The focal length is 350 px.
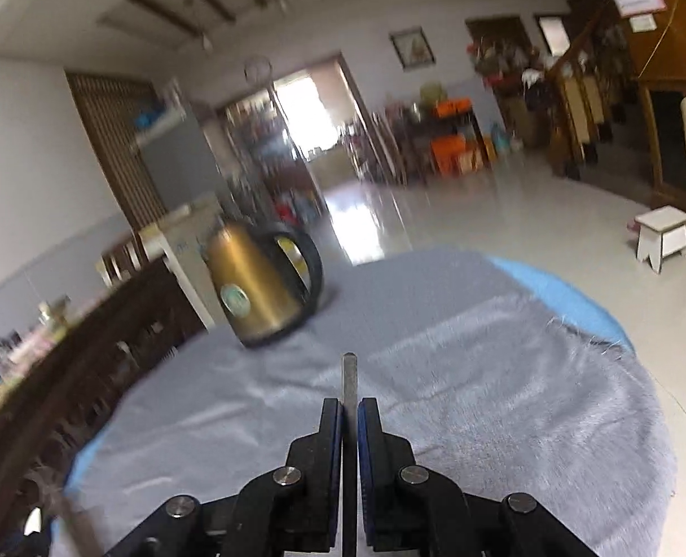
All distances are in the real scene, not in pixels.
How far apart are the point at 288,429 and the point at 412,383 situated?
6.17 inches

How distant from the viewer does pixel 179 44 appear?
297.6 cm

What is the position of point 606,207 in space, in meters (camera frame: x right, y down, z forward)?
(1.786, -0.543, 1.840)

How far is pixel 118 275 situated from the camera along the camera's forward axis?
4.813ft

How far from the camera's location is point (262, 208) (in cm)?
373.2

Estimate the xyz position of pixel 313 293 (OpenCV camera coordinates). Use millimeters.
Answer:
(-50, 25, 593)

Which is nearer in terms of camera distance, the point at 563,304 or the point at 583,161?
the point at 563,304

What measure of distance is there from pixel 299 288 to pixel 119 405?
1.603 ft

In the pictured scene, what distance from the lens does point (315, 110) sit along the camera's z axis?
441.9 cm

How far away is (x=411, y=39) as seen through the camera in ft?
12.603

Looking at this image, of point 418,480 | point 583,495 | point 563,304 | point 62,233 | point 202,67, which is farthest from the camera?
point 202,67

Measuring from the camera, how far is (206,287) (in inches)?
77.75

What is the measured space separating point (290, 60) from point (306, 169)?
1.597m

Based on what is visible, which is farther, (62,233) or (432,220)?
(432,220)

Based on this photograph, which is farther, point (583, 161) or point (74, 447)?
point (583, 161)

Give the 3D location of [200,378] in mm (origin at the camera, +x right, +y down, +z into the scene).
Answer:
(-264, 179, 583)

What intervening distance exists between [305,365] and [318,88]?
15.454 feet

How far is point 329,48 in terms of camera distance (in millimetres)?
3891

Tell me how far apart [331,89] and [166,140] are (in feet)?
8.372

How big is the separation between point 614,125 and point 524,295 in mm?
3120

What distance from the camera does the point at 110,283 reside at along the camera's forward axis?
5.118ft

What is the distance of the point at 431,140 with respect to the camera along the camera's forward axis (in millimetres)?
4002

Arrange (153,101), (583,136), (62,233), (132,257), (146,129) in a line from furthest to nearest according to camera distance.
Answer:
(153,101), (146,129), (583,136), (62,233), (132,257)
